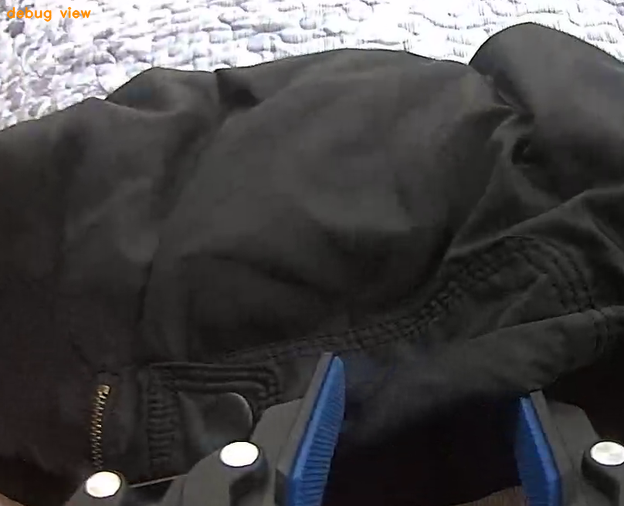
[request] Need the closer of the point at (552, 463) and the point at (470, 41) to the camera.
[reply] point at (552, 463)
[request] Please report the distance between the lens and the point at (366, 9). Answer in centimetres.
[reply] 32.0
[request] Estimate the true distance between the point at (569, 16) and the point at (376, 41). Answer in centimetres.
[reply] 15.3
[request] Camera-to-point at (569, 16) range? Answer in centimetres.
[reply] 28.8
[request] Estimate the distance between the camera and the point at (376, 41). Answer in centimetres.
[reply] 30.4
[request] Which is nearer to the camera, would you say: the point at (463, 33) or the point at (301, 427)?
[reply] point at (301, 427)
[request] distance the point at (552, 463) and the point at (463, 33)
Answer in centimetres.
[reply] 30.3
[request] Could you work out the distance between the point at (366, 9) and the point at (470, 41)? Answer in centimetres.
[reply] 8.4
